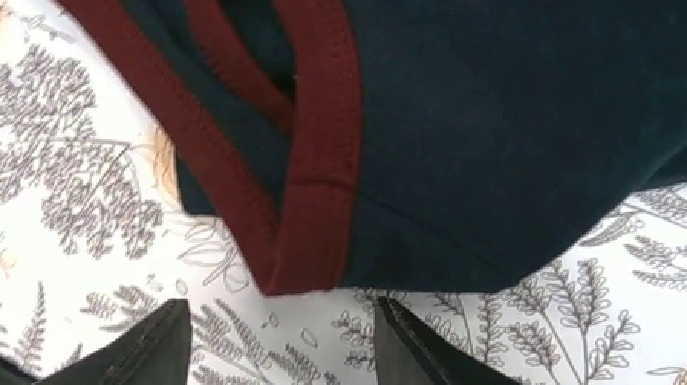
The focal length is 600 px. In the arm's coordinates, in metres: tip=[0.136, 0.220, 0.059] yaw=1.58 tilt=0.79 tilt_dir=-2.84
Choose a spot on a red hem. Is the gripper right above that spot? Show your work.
Red hem: at (309, 223)
Going straight down, the gripper lands at: (291, 305)
Error right in the image ≈ 0.006 m
Error up in the image ≈ 0.023 m
Image right, in the arm's axes = (cos(yaw), sin(yaw)) = (cos(1.58), sin(1.58)) = (-0.009, 1.000)
Image up, in the arm's axes = (-sin(yaw), cos(yaw)) = (-1.000, -0.009)
Move = error right × image right + error up × image up = 0.006 × (-0.009, 1.000) + 0.023 × (-1.000, -0.009) = (-0.023, 0.006) m
Goal = tip + move = (0.136, 0.220) + (-0.023, 0.006) = (0.113, 0.226) m
Distance to move = √((-0.023)² + 0.006²) = 0.024 m
Lined up (within 0.02 m)? 0.024 ≥ 0.02, so no
